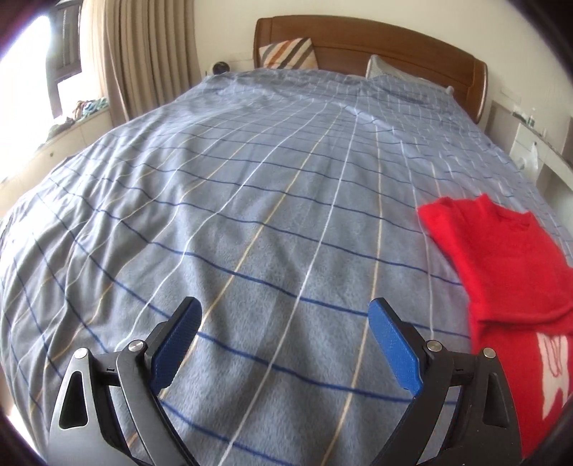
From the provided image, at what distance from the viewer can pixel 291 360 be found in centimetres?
11.1

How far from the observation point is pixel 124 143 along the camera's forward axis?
0.359 m

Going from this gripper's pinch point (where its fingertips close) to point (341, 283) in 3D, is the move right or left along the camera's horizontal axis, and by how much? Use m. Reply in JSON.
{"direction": "right", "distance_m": 0.041}

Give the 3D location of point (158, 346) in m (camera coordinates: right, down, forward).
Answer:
(-0.046, 0.040, 0.065)

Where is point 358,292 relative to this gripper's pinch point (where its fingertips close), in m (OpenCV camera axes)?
(0.052, 0.003, 0.013)

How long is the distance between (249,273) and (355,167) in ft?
0.671

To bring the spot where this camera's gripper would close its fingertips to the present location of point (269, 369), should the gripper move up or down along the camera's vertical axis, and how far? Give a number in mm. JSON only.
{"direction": "down", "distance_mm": 38}

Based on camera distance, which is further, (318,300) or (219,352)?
(318,300)

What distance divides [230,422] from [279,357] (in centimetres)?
4.8

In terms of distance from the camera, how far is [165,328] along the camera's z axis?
0.077 metres

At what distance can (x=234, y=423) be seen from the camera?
0.271 ft

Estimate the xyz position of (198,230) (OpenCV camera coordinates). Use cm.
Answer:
(-7.4, -0.6, 18.2)

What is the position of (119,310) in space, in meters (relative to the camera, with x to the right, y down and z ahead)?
(-0.122, 0.054, 0.125)

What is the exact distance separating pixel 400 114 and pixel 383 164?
553 millimetres

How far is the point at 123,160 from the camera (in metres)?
0.292

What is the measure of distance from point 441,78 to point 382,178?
5.143 ft

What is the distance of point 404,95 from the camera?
88.7 centimetres

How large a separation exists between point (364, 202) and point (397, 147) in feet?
0.747

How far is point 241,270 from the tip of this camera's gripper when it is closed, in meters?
0.040

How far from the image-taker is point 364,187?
23.8 centimetres

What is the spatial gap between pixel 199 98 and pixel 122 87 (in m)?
1.114

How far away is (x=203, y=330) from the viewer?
0.395 ft

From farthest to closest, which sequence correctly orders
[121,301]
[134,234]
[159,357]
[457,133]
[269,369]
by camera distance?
[457,133]
[134,234]
[121,301]
[269,369]
[159,357]

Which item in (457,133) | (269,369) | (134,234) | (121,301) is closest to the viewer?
(269,369)

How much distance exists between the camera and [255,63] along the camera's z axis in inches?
52.35

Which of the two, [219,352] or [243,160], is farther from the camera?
[243,160]

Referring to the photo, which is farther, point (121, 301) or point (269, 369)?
point (121, 301)
